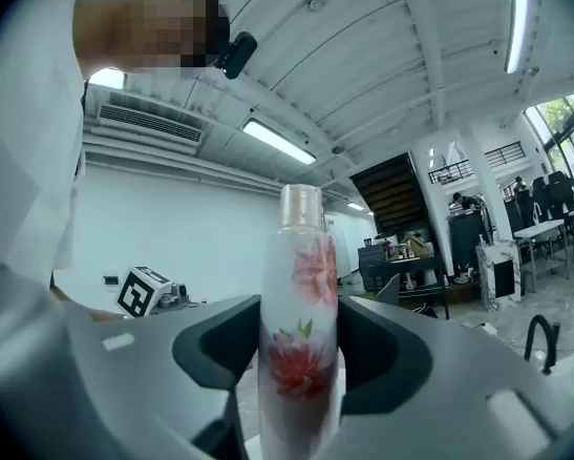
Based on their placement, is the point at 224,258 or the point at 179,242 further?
the point at 224,258

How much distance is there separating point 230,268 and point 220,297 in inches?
18.65

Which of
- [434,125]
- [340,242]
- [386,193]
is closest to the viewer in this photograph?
[434,125]

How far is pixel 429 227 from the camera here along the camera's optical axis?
8.559ft

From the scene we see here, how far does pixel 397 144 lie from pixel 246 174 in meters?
2.790

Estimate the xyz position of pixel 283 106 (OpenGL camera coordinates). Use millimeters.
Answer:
(-63, 1370, -1486)

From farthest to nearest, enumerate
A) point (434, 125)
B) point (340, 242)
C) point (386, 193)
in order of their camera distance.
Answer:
point (340, 242) > point (386, 193) > point (434, 125)

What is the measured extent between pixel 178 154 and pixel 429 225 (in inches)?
184.46

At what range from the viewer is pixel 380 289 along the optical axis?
2232mm

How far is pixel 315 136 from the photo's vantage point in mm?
1922

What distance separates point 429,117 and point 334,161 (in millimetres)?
1919

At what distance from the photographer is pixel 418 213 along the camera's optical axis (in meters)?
3.282

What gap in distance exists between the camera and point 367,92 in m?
1.382

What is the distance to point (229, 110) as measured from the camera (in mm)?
1565

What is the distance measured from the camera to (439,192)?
2.195 metres

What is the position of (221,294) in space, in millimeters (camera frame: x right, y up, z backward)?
(-999, -983, -2282)

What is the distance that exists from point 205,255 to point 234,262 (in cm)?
48.0

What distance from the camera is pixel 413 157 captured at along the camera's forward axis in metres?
2.228

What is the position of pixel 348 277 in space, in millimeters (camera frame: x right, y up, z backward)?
(1817, -1443, -4404)

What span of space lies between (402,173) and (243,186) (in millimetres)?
3346

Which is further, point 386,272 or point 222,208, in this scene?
point 222,208

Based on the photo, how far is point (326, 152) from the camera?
2623 millimetres

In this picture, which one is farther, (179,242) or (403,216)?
(403,216)
